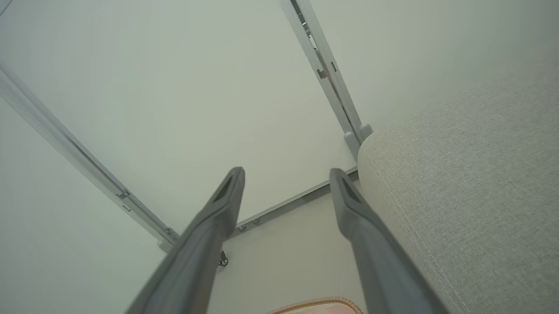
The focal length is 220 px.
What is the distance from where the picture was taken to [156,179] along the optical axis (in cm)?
94.8

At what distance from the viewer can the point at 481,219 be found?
23.4 cm

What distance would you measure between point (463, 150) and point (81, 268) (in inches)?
40.88

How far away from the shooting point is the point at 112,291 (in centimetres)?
69.7

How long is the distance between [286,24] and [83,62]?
735mm

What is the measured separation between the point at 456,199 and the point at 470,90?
280 millimetres

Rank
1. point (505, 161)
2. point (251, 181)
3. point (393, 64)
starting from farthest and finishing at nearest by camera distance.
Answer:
1. point (251, 181)
2. point (393, 64)
3. point (505, 161)

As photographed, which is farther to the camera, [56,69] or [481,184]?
[56,69]

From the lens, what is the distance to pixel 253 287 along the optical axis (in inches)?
31.10

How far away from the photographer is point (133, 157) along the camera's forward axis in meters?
0.902

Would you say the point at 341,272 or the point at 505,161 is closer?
the point at 505,161

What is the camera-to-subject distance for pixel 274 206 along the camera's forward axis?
1007 mm

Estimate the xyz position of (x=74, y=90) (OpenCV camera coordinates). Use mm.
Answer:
(-775, -250, 780)

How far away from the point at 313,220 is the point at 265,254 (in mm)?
245

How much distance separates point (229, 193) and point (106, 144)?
1.050m

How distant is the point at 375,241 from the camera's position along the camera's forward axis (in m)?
0.071

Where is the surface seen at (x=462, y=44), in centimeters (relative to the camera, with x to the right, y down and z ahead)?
(62.6, -38.3, 70.1)

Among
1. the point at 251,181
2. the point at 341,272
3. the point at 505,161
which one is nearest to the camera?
the point at 505,161

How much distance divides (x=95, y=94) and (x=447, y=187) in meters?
1.087

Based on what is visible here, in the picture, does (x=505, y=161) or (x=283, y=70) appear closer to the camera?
(x=505, y=161)

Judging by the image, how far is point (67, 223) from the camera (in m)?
0.677

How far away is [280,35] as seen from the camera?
70.7 centimetres

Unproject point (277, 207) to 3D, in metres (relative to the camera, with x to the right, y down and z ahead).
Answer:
(-0.003, 0.244, 1.010)
